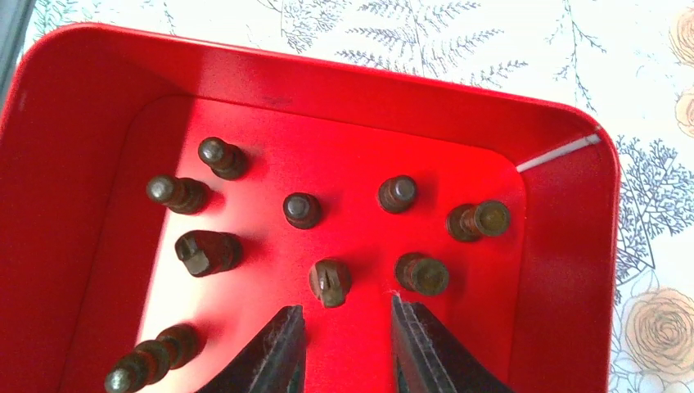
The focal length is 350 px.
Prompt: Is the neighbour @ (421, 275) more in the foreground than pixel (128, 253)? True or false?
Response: true

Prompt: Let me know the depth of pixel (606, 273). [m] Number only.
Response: 0.101

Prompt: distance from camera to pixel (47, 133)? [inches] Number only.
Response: 4.6

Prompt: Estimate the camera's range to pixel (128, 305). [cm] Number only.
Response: 14.8

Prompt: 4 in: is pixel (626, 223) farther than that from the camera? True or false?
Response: true

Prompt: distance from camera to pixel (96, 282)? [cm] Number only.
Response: 14.9

